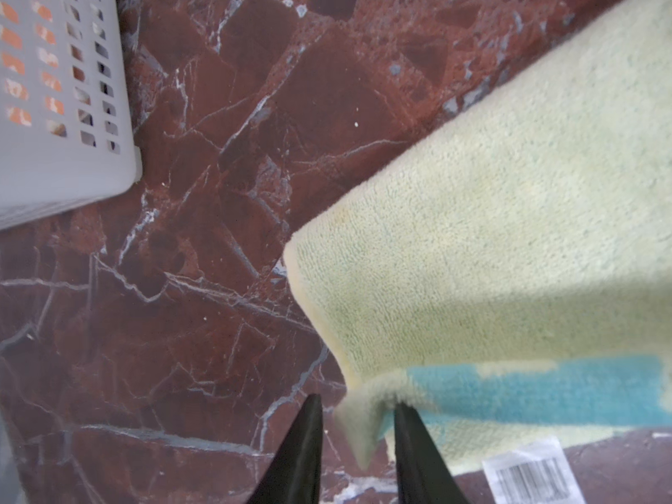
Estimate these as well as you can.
If the image were mistakenly rotated 180 degrees, which side of centre would the yellow towel at (524,218) land on, right or left? Answer in JSON.

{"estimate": "left"}

If this photo were cropped to just its left half, would most of the yellow towel at (524,218) survive the crop? Answer in JSON.

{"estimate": "no"}

